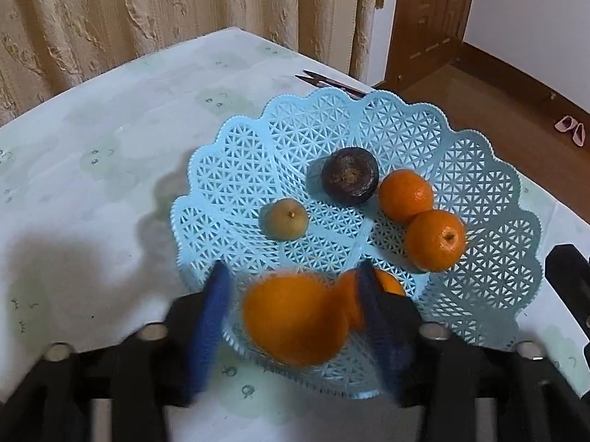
Tell me the distance from the camera to the orange at column 434, row 241. In meters, please. Roughly is fine.
~0.18m
Would you mind estimating how wide the dark brown fruit at column 349, row 175 is, in meters? Roughly is fine.
~0.04m
In this picture, how far from the camera is the dark brown fruit at column 349, row 175, in meters? Roughly is fine.
~0.23m
